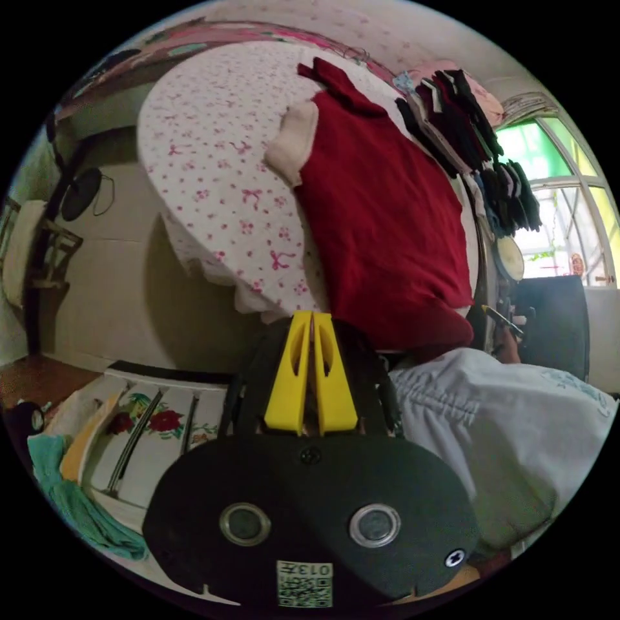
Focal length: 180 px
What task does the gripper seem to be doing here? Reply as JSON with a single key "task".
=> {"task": "folding or arranging a garment"}
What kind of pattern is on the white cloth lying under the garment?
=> It has a scattered pattern of small pink flowers and bows.
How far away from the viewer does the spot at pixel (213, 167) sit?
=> Roughly 171 mm
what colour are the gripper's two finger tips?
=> The gripper's finger tips are yellow.
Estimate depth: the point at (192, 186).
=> Roughly 163 mm
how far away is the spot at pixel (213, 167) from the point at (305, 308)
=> Roughly 230 mm
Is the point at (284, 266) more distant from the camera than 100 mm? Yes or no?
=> Yes
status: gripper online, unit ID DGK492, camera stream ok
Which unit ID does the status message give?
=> The unit ID is DGK492.
